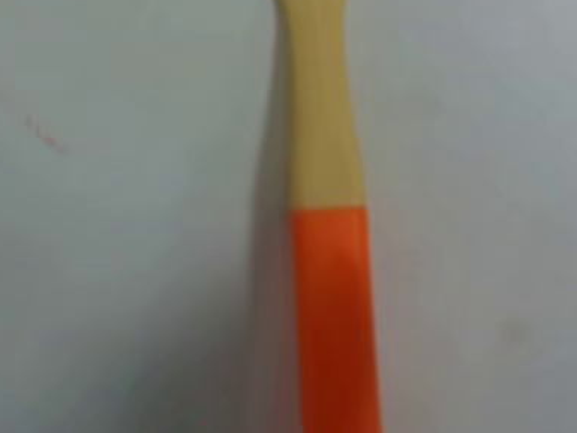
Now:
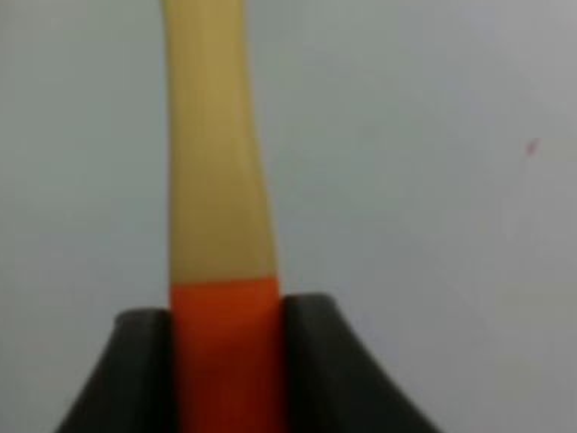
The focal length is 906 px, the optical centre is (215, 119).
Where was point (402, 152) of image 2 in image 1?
[556, 336]
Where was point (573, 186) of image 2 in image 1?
out of view
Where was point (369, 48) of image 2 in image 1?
[520, 191]
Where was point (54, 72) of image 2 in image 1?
[85, 195]
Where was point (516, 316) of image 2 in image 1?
out of view
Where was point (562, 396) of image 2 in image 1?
out of view
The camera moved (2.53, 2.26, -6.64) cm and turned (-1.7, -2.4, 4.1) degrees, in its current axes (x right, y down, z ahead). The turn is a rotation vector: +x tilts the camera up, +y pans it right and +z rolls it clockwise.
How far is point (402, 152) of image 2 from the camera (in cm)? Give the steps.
In image 1: (556, 336)
Lens distortion: small
Without the rotation = (556, 336) rotated by (1.7, 2.4, -4.1) degrees = (612, 285)
Disparity in x = 612 − 402 = 210 px
Pixels from centre = 612 − 215 = 397 px
Depth = (focal length × move right − pixels from centre × move ahead) ÷ disparity = (906 × 2.53 − 397 × (-6.64)) ÷ 210 = (2292.18 − (-2636.08)) ÷ 210 = 4928.26 ÷ 210 = 23.5 cm
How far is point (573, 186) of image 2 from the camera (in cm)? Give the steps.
In image 1: out of view, so can't triangulate
Depth by eye ≈ 23.9 cm
